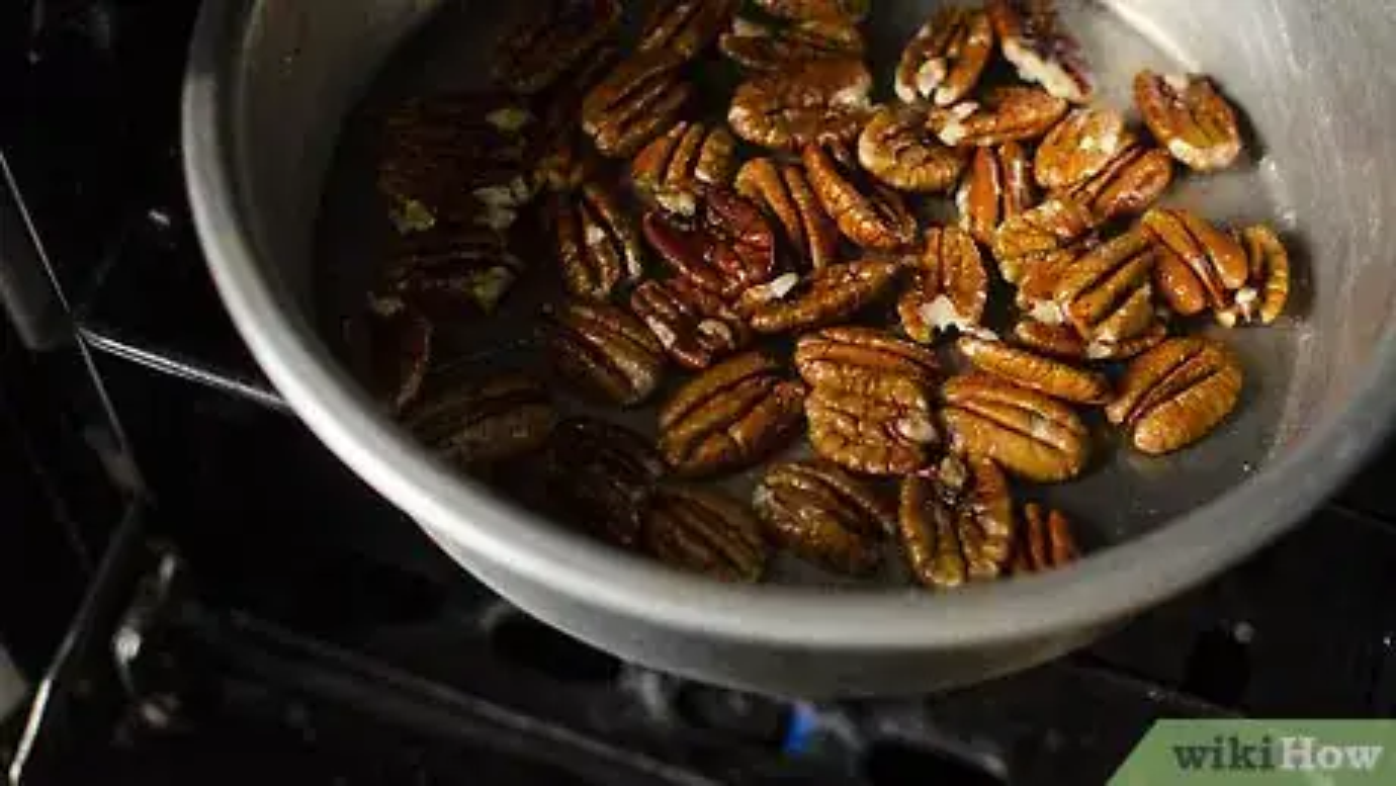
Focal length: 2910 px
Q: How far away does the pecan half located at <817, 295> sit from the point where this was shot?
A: 55 cm
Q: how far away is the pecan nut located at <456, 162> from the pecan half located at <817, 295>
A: 8 cm
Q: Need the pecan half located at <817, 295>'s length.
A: 3 cm
